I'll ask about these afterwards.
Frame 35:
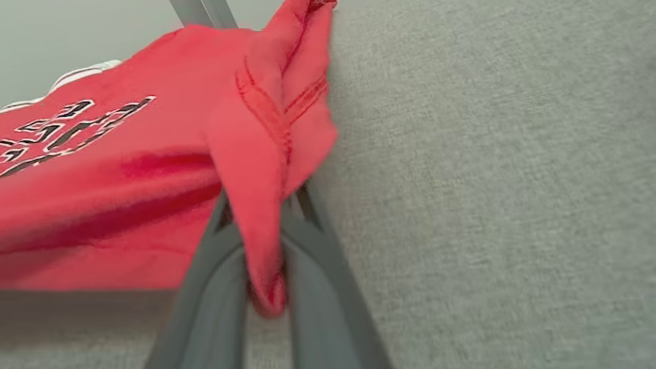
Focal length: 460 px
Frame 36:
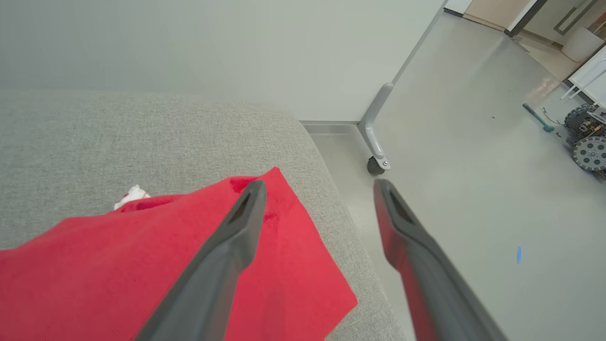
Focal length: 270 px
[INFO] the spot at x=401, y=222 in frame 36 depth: 0.09 m
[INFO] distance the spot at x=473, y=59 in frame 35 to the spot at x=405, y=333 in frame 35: 0.14 m
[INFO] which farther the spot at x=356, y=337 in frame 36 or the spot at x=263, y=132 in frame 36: the spot at x=263, y=132 in frame 36
